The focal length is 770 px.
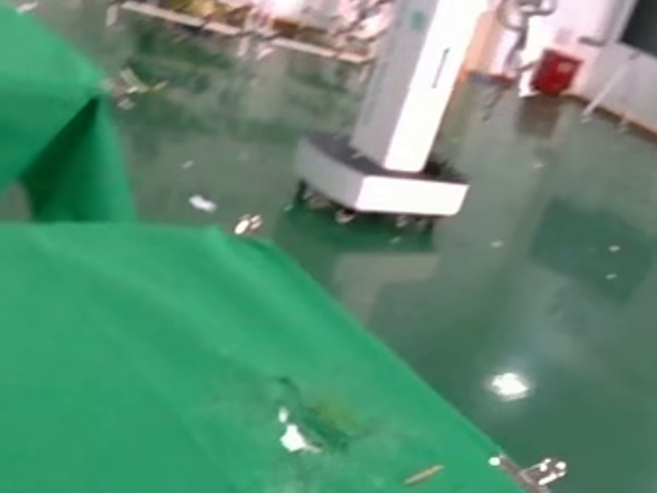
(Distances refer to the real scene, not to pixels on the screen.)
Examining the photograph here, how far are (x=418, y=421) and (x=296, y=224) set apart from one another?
2271 millimetres

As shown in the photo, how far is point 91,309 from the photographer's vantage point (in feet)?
2.535

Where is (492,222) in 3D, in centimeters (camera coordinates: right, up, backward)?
(77.8, 11.2, -360.9)

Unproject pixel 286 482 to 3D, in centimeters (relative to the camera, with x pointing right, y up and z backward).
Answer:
(-3.4, -19.2, -62.2)

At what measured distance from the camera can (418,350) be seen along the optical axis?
236.8 cm

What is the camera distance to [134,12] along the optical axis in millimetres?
5346

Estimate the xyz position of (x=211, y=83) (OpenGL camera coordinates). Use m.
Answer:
(-0.616, 0.874, -4.386)

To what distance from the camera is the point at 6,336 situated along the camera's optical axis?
0.693 metres

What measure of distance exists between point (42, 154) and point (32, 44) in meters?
0.201

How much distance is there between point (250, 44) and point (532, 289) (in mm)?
3229

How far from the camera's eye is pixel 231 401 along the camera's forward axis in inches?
27.61

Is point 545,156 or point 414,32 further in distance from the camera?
point 545,156

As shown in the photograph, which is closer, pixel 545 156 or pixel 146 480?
pixel 146 480

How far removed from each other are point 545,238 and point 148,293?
3043 mm

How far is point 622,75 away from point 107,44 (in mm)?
4179

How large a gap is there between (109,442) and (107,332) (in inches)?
6.21

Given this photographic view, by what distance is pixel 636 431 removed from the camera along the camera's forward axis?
2256 millimetres

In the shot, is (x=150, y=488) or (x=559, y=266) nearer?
(x=150, y=488)

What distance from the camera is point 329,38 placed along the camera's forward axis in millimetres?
5984

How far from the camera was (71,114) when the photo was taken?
142.6cm

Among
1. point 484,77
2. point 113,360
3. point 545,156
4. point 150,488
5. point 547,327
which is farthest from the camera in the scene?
point 484,77

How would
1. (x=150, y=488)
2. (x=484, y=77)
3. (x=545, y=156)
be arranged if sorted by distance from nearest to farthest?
(x=150, y=488) < (x=545, y=156) < (x=484, y=77)

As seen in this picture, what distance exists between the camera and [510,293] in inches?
115.78
